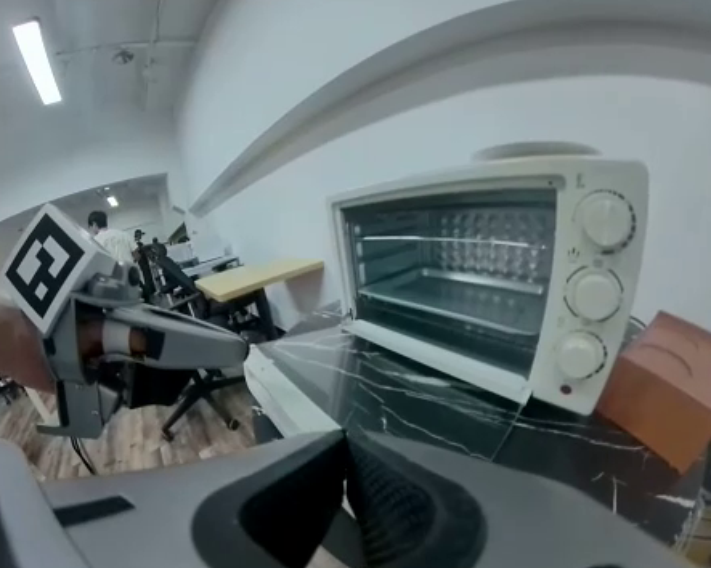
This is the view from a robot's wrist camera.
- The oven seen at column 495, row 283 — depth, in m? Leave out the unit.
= 0.439
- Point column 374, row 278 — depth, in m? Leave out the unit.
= 0.485
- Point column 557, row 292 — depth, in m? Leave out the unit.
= 0.192
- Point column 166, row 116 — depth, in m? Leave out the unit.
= 2.713
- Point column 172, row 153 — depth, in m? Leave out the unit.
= 2.925
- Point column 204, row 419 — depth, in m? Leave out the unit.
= 1.159
